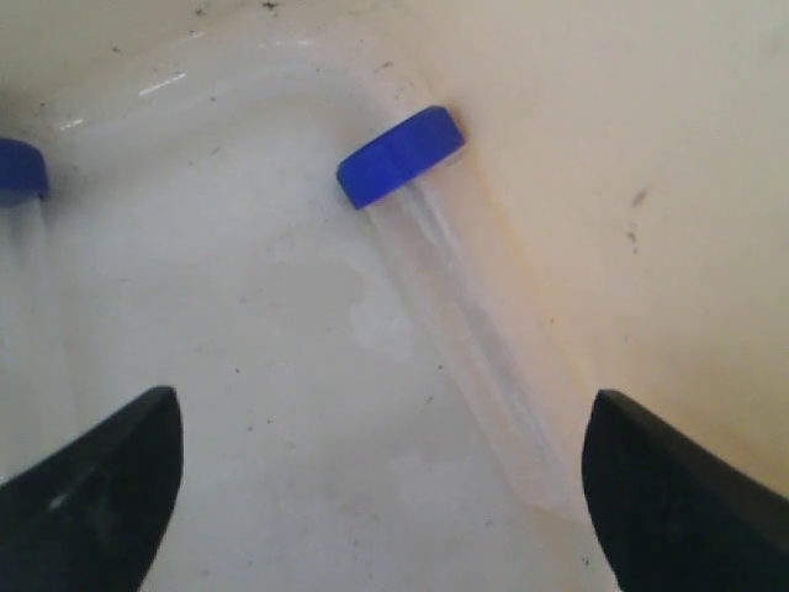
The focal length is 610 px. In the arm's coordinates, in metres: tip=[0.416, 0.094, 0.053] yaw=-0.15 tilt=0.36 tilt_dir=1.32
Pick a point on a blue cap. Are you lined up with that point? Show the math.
Blue cap: pixel (402, 157)
Going straight down, the gripper lands at: (379, 379)
Gap right in the picture: about 0.003 m
Gap up in the picture: about 0.059 m
Picture right, in the arm's axes = (cos(yaw), sin(yaw)) = (cos(-0.15), sin(-0.15)) = (0.989, -0.149)
Picture up, in the arm's axes = (-sin(yaw), cos(yaw)) = (0.149, 0.989)
Move = gap right * picture right + gap up * picture up = 0.003 * (0.989, -0.149) + 0.059 * (0.149, 0.989) = (0.012, 0.058) m
Goal = tip + move = (0.416, 0.094) + (0.012, 0.058) = (0.428, 0.152) m
Distance to move = sqrt(0.012^2 + 0.058^2) = 0.059 m
Lined up (within 0.02 m)? 0.059 >= 0.02, so no
